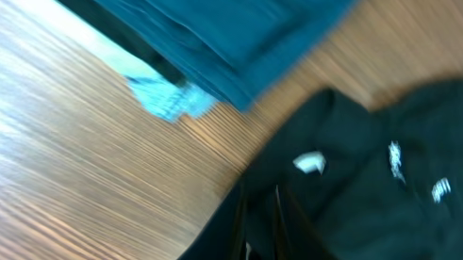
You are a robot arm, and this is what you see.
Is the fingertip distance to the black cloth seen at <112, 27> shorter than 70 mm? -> No
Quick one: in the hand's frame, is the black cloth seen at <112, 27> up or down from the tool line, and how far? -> Up 20 mm
